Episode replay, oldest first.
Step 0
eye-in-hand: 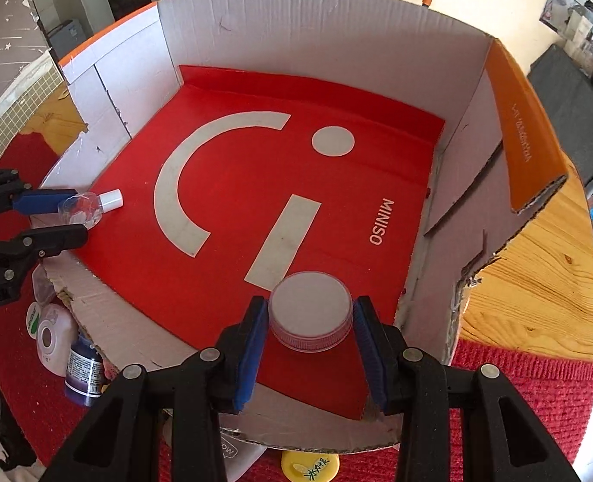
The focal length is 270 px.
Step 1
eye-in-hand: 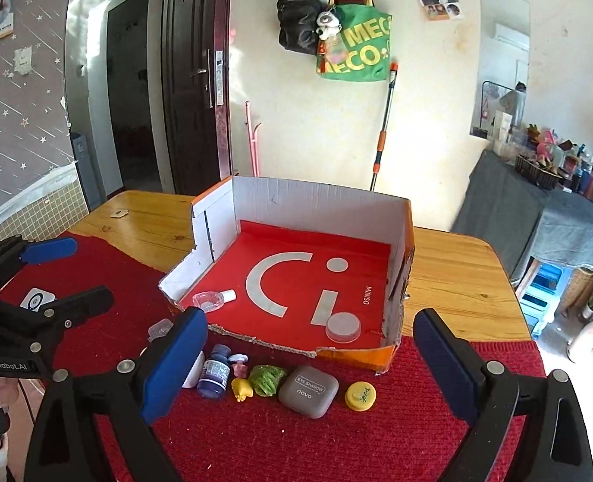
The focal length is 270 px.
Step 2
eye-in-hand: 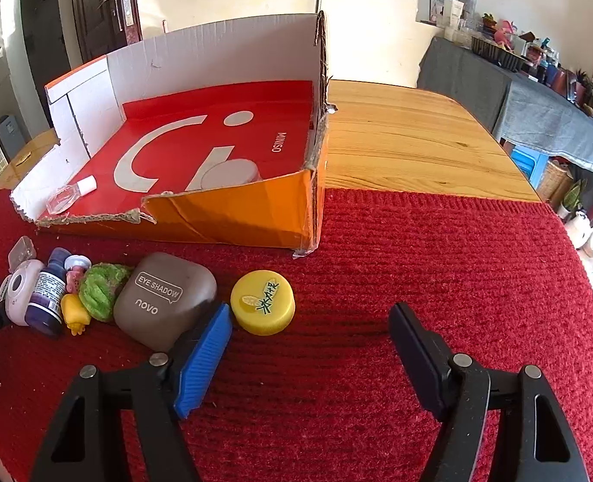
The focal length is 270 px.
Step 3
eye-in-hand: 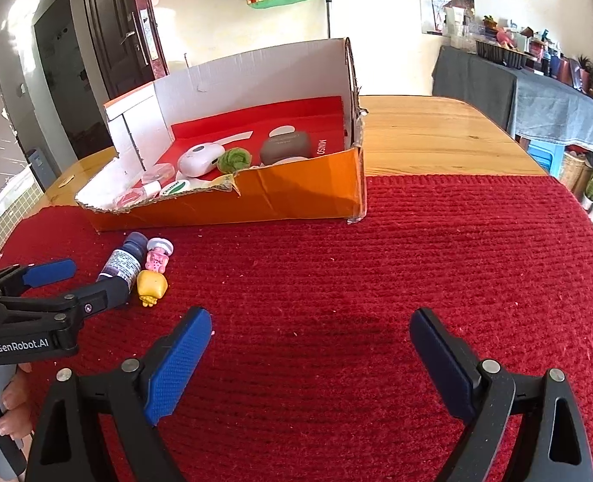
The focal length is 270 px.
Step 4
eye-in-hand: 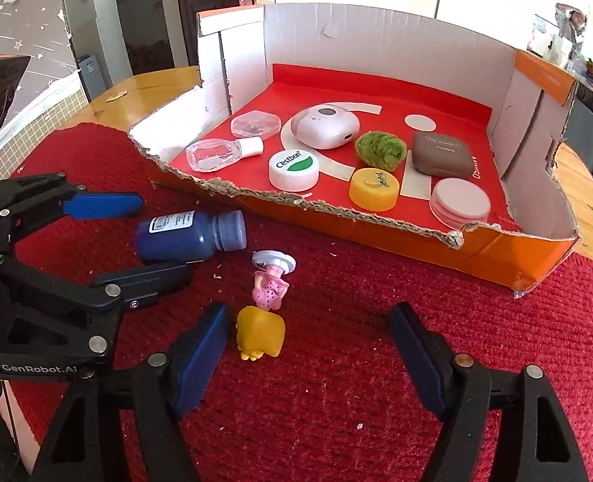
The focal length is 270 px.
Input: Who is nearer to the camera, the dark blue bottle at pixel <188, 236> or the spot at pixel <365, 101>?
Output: the dark blue bottle at pixel <188, 236>
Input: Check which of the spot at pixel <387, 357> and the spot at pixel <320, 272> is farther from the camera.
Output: the spot at pixel <320, 272>
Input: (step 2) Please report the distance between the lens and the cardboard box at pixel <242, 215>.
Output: 11.4 centimeters
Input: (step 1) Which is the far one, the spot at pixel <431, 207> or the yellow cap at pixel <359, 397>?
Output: the spot at pixel <431, 207>
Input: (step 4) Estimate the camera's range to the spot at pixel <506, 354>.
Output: 9.5 centimeters
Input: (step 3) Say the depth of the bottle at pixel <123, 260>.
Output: 15.9 centimeters
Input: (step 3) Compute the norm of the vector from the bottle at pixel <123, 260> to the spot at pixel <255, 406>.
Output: 13.1 centimeters
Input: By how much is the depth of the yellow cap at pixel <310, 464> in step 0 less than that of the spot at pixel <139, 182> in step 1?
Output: 236.5 centimeters
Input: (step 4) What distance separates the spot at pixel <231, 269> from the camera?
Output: 13.8 centimeters
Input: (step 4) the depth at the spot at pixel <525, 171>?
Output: 13.8 centimeters
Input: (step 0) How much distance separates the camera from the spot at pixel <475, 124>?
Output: 11.7 centimeters
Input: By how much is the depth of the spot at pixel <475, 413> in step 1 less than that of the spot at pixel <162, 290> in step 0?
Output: 9.4 centimeters
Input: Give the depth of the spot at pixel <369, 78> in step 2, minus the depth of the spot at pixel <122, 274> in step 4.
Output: 98.1 centimeters
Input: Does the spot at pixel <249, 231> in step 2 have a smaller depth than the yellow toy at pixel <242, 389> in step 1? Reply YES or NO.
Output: YES
